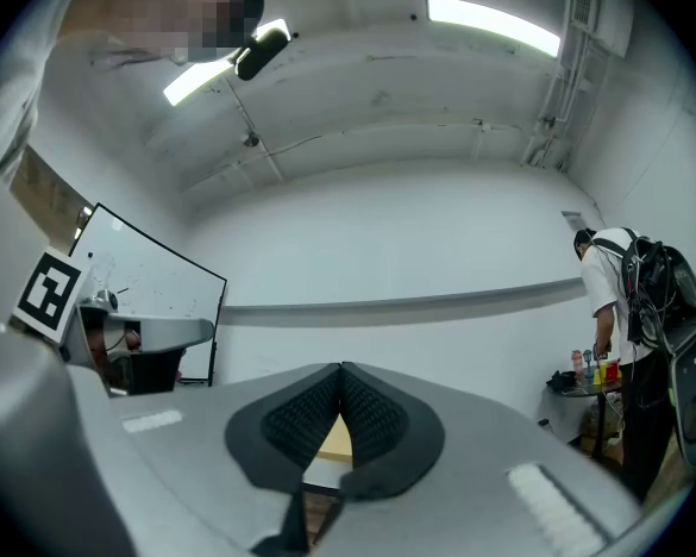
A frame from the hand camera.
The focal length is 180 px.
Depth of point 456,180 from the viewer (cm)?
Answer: 153.4
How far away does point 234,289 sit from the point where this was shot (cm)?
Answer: 146.7
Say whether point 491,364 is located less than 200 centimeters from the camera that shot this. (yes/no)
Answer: yes
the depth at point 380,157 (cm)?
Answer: 178.2
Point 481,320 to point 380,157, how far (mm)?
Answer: 1894
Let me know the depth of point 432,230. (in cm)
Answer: 134.8
